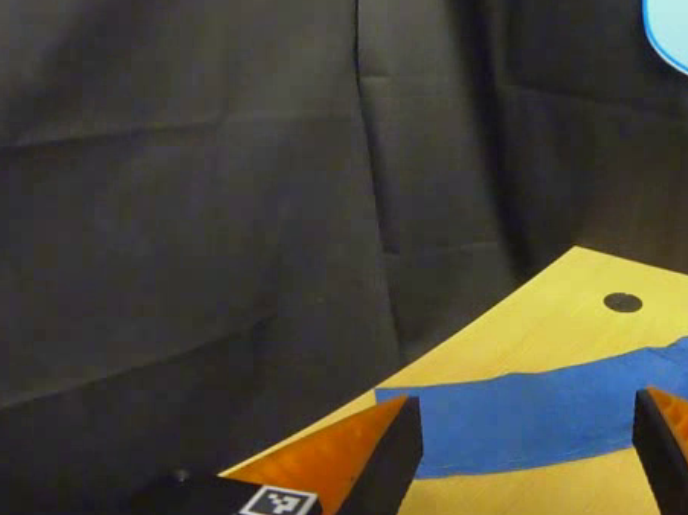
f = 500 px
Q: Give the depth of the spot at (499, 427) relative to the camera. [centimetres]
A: 37.1
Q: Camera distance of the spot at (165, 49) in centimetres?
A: 55.4
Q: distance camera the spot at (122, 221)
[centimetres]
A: 60.0
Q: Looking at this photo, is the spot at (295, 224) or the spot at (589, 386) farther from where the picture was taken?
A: spot at (295, 224)
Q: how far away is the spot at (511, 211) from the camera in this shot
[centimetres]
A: 81.2
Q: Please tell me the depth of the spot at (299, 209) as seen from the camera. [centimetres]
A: 72.7
